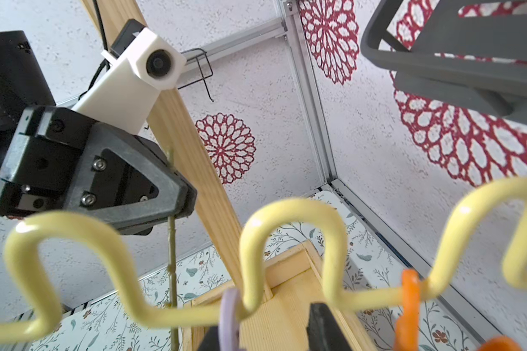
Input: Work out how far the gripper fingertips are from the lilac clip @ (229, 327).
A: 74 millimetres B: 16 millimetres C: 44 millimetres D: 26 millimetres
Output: D
